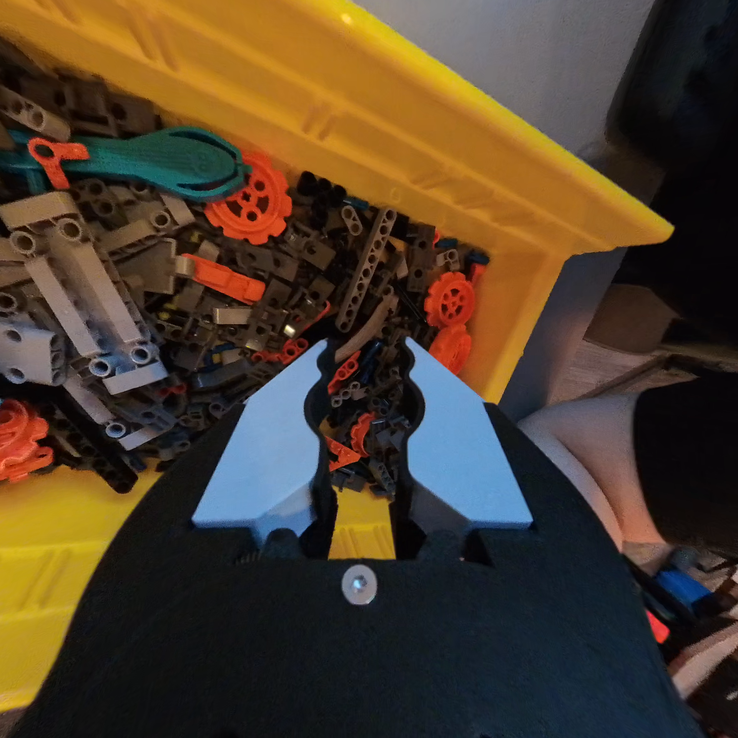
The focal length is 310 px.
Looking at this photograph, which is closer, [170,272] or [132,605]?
[132,605]

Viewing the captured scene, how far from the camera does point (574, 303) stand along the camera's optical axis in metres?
0.259

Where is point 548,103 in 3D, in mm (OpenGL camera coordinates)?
(109, 162, -188)

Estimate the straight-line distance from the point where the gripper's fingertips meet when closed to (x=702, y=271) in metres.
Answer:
0.294

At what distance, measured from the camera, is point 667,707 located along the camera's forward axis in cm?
4.1

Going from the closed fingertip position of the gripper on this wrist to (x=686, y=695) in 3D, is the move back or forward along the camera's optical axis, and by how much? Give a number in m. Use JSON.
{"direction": "forward", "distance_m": 1.475}

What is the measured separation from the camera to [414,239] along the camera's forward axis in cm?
18.2

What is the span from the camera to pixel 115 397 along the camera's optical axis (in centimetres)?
14.5

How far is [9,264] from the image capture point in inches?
4.55

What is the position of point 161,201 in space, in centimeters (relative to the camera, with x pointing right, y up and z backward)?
(-8.9, 7.2, -13.3)

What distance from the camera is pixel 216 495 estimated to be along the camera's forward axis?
0.068m

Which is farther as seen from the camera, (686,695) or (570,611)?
(686,695)

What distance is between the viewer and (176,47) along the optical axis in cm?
8.6

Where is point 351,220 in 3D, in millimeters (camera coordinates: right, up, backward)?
(-10, 80, -167)

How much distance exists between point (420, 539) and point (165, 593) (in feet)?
0.538

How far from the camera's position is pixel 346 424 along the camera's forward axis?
0.694 feet

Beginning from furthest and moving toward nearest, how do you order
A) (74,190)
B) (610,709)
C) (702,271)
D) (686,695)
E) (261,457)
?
1. (686,695)
2. (702,271)
3. (74,190)
4. (261,457)
5. (610,709)

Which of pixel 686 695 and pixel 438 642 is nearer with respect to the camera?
pixel 438 642

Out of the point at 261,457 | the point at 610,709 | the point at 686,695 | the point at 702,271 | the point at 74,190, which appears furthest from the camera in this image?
the point at 686,695

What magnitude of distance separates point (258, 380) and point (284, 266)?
6.5 centimetres

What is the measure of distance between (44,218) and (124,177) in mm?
31

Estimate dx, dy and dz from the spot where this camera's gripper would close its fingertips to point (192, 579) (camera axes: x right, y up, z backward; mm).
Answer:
(-30, -51, 98)

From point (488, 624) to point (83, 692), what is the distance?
0.181 ft

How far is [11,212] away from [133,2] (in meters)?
0.081

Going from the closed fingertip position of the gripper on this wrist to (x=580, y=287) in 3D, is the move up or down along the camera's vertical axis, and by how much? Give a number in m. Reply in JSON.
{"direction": "up", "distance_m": 0.053}

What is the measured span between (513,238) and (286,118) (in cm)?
12.2

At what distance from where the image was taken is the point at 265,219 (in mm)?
145
